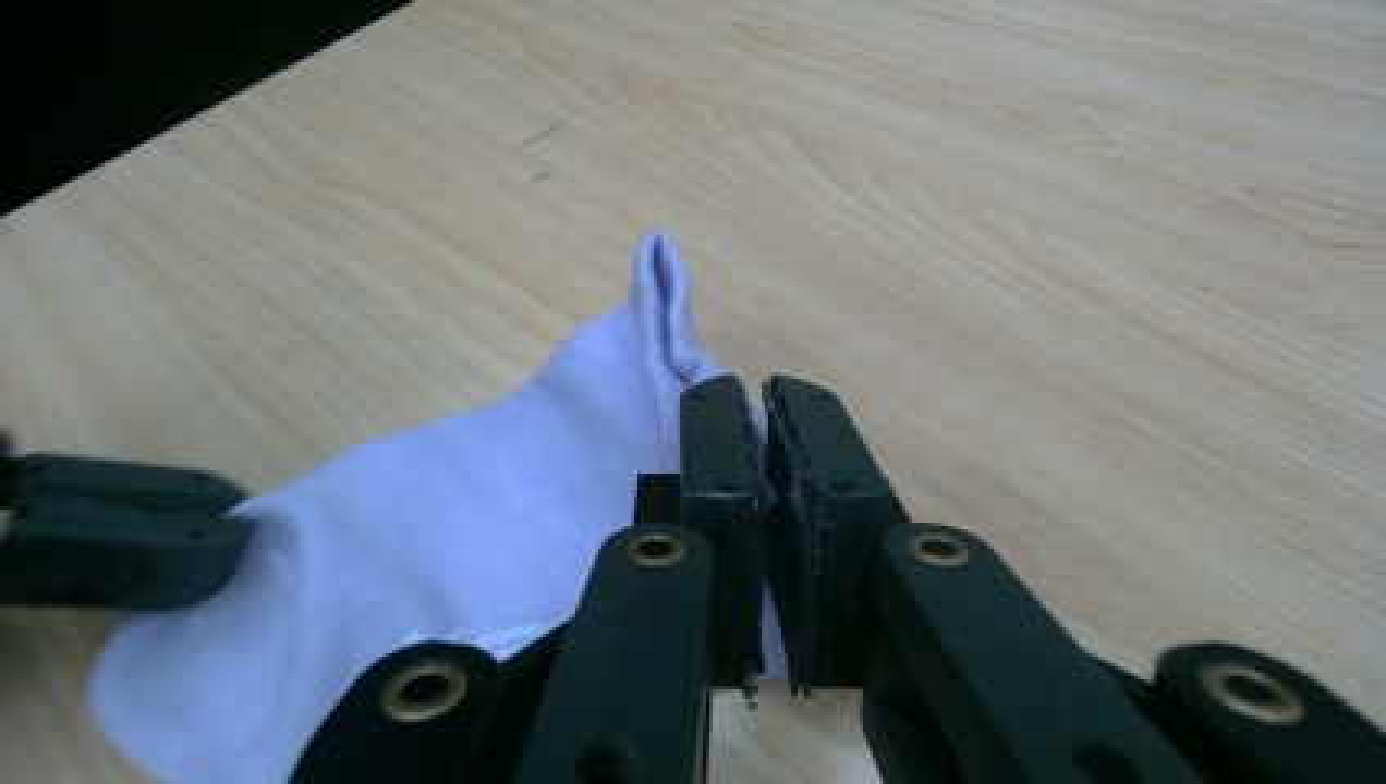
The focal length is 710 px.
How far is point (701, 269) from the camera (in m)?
0.208
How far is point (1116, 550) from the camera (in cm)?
14.4
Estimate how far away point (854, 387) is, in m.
0.177
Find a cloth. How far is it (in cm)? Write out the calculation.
Position in the image: (429, 540)
Endpoints: (122, 748), (711, 359)
Span in pixels = √((711 − 122)² + (748 − 359)²) = 706 px
Actual span ≈ 14.2 cm
Depth = focal length × actual span ÷ span in pixels = 710 × 14.2 ÷ 706 = 14.3 cm
